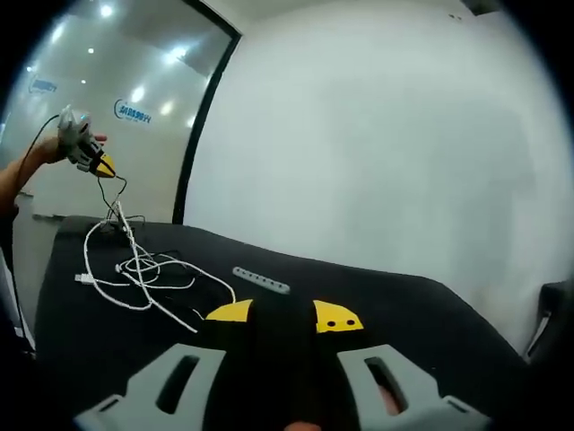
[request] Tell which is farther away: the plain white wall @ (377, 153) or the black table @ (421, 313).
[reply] The plain white wall
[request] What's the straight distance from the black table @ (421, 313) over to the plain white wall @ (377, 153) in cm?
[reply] About 49.7 cm
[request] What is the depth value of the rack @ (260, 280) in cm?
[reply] About 32.2 cm
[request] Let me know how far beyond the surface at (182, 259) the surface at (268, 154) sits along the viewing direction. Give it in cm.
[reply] About 37.8 cm
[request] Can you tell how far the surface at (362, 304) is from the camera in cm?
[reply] About 27.0 cm
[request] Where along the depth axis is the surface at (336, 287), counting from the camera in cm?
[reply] About 35.4 cm
